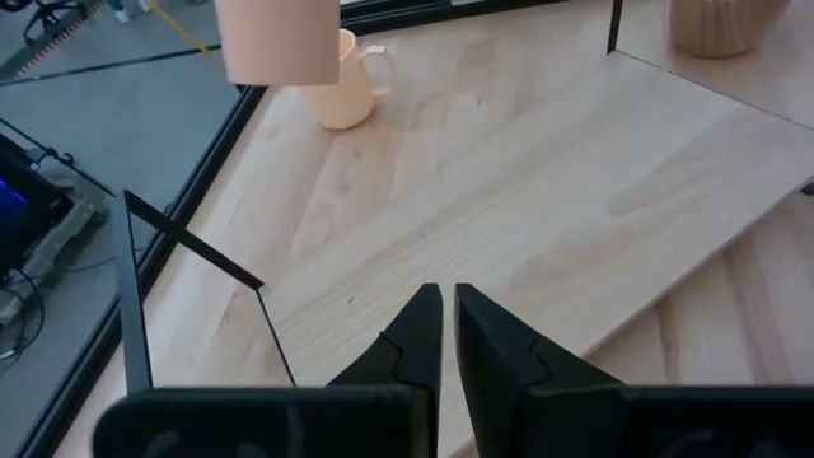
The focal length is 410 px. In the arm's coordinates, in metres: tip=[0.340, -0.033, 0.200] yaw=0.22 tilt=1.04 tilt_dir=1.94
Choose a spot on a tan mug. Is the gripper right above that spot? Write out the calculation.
Tan mug: at (344, 101)
Where the gripper would land: (502, 453)
Offset right in the picture ≈ -0.129 m
Offset up in the picture ≈ 0.362 m
Picture right, in the arm's axes = (cos(yaw), sin(yaw)) = (cos(0.22), sin(0.22)) = (0.976, 0.218)
Picture up, in the arm's axes = (-sin(yaw), cos(yaw)) = (-0.218, 0.976)
Move = offset right × picture right + offset up × picture up = -0.129 × (0.976, 0.218) + 0.362 × (-0.218, 0.976) = (-0.205, 0.325) m
Target = tip + move = (0.340, -0.033) + (-0.205, 0.325) = (0.135, 0.292) m
Distance to move = √((-0.205)² + 0.325²) = 0.384 m
Lined up (within 0.02 m)? 0.384 ≥ 0.02, so no
